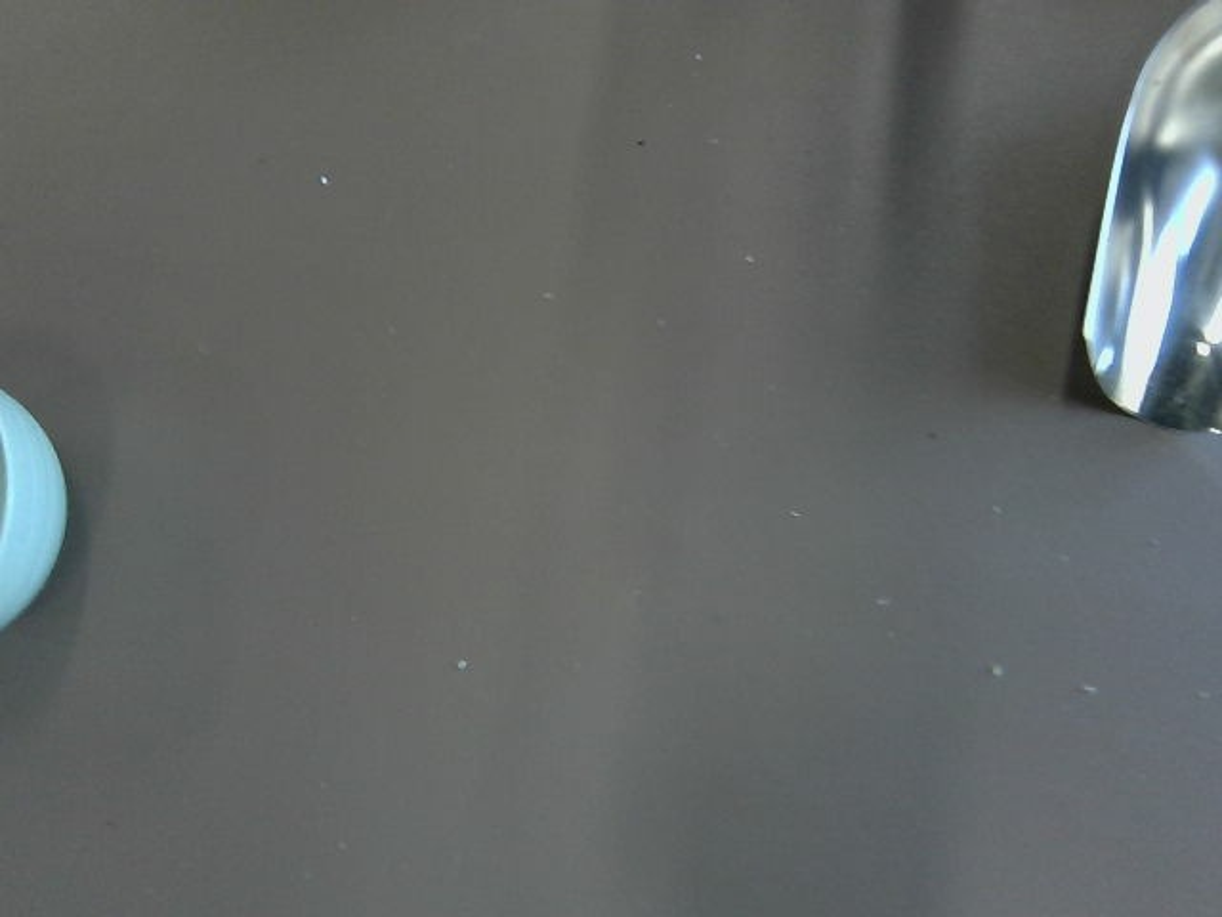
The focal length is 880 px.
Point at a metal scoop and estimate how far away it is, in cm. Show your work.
Pixel: (1152, 325)
Endpoints: (1152, 52), (1152, 421)
Apparent span = 421 − 52 = 369 px
True span ≈ 12.3 cm
Depth = focal length × true span ÷ apparent span = 880 × 12.3 ÷ 369 = 29.3 cm
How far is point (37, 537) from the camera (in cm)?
36.3
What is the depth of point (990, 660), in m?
0.304
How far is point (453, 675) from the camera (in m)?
0.352
